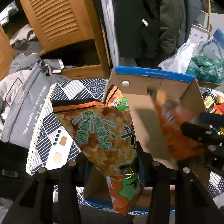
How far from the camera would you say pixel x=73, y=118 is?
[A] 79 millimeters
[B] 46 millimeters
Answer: A
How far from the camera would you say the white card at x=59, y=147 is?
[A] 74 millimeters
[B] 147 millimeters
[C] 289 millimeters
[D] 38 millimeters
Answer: C
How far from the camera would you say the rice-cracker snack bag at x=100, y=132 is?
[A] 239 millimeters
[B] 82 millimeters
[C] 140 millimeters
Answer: B
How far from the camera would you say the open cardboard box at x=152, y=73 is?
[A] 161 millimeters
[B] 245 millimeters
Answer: B
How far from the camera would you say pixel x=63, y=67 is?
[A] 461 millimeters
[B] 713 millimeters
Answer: B
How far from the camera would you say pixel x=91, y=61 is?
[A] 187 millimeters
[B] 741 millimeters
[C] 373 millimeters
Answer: B
